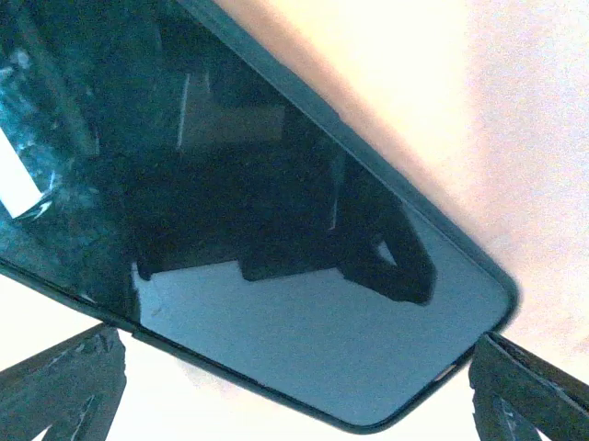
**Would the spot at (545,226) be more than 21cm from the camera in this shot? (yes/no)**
no

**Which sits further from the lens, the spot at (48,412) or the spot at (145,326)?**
spot at (145,326)

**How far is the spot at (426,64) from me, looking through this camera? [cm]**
8.8

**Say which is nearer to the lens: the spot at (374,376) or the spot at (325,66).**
spot at (325,66)

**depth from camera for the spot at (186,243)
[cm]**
9.3

